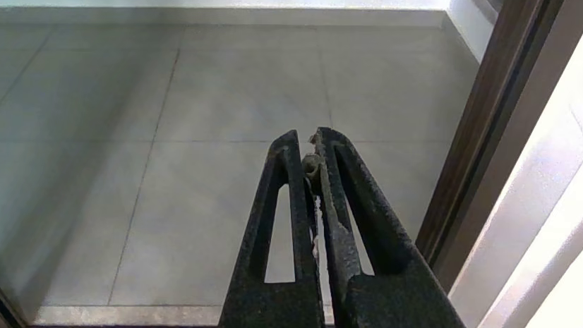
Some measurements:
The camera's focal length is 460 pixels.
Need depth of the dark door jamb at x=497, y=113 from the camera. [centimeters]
63.0 centimeters
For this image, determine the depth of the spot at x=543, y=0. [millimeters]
508 millimeters
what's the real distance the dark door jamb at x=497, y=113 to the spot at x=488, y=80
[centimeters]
4.8 centimeters
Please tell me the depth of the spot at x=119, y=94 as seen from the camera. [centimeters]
151.1 centimeters
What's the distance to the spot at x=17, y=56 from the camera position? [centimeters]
164.4 centimeters
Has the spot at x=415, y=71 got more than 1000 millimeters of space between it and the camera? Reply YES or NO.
YES
